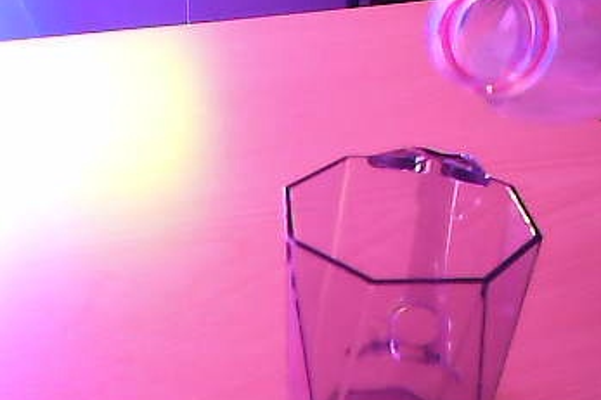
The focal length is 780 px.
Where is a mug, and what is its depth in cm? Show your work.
Position in the image: (409, 322)
Edge pixels: (289, 331), (517, 326)
Span in the image = sqrt((517 - 289)**2 + (331 - 326)**2) = 228 px
Real span ~ 7.1 cm
Distance = focal length * real span / span in the image = 780 * 7.1 / 228 = 24.3 cm
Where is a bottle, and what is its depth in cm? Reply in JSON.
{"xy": [549, 38], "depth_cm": 21.8}
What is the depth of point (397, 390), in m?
0.24
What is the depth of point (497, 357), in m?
0.24
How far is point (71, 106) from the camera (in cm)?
56.3
